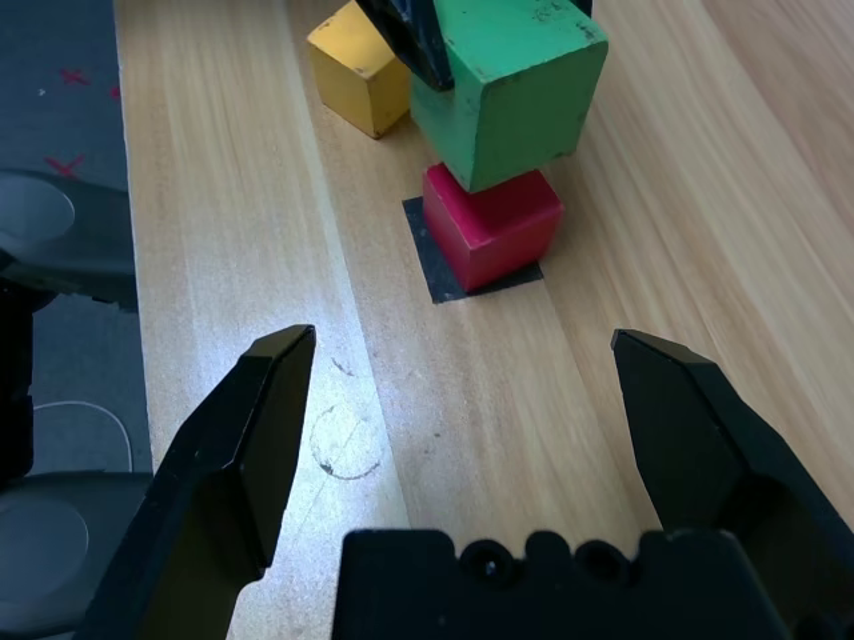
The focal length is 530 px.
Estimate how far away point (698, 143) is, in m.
0.244
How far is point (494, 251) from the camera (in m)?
0.197
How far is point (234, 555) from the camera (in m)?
0.084
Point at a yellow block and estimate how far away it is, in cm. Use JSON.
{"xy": [363, 83], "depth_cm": 22.3}
